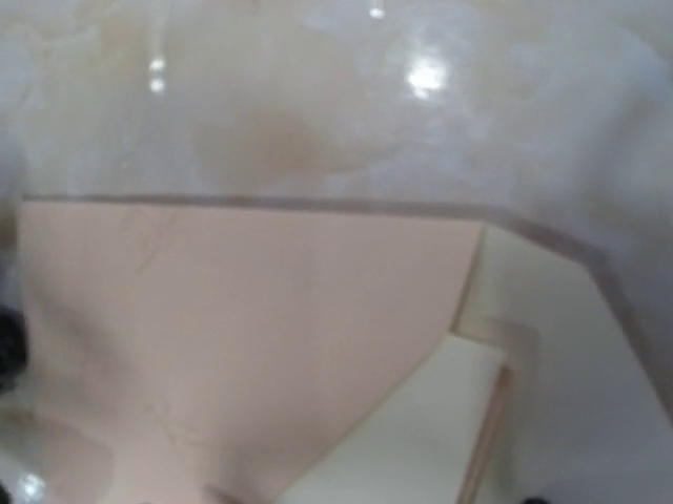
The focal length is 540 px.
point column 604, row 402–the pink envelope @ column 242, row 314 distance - 0.071 meters
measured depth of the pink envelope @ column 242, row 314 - 0.108 meters
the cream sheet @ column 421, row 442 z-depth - 0.101 meters
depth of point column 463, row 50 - 0.088 meters
